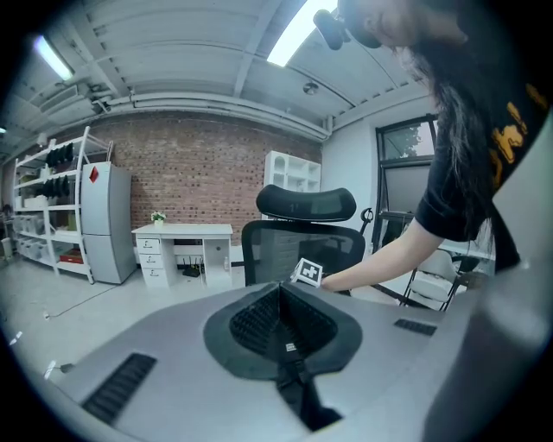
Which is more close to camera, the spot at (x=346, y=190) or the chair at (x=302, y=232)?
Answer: spot at (x=346, y=190)
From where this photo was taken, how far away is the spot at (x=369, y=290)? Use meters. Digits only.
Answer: 1.481
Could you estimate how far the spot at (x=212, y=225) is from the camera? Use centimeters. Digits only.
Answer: 174.0
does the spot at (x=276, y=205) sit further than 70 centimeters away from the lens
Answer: no
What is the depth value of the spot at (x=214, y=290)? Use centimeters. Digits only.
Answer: 138.8
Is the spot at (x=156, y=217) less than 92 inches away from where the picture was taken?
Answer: yes
